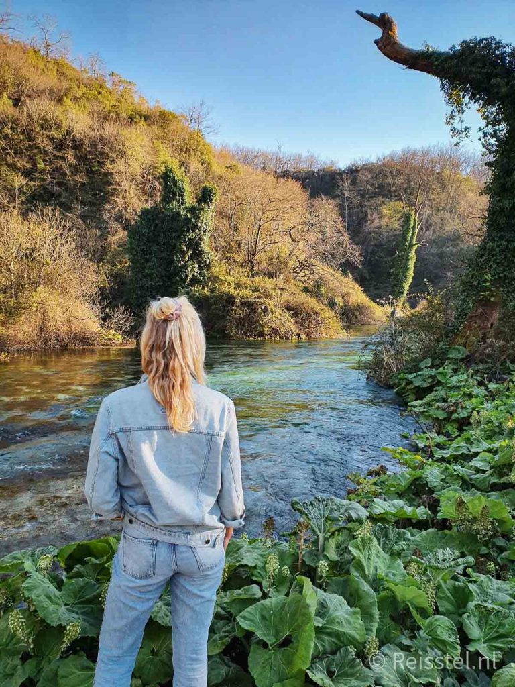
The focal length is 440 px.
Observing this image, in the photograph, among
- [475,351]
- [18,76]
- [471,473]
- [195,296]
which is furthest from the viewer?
[18,76]

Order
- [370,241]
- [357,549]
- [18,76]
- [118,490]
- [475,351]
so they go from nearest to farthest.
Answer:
[118,490]
[357,549]
[475,351]
[18,76]
[370,241]

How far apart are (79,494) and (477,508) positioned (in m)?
4.22

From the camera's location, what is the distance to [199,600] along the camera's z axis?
185 cm

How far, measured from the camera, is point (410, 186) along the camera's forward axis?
48344 mm

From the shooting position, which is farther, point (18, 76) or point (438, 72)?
point (18, 76)

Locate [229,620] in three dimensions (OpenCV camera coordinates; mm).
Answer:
(-141, 1369, 2188)

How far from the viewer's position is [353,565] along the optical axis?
7.75 ft

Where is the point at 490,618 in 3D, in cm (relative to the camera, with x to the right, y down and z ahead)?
(107, 127, 203)

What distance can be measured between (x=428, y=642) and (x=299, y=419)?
657 centimetres

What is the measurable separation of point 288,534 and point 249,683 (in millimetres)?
1250

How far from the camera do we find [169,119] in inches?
1447

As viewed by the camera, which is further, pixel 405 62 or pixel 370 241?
pixel 370 241

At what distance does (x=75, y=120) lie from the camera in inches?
1145

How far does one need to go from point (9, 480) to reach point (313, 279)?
2543cm

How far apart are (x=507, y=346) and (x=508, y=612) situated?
8.54m

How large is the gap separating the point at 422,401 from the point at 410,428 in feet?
2.15

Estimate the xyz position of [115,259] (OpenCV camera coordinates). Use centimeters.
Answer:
(-841, -493, 2608)

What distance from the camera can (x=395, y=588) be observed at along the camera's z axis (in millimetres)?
2115

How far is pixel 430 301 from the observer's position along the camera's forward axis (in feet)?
37.6

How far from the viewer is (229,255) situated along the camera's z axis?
28.3 meters

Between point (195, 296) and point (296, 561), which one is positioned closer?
point (296, 561)

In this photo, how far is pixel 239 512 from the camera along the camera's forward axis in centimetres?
202
